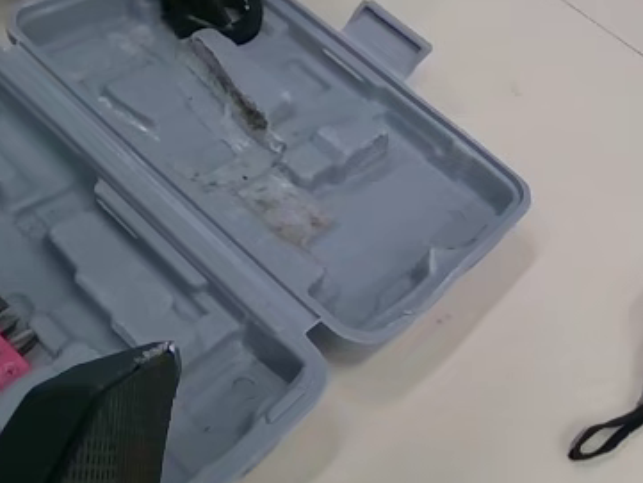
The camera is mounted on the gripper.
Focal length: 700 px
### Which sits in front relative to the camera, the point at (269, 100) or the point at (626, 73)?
the point at (269, 100)

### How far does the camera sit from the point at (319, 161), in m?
~0.28 metres

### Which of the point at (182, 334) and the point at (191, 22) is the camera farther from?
the point at (191, 22)

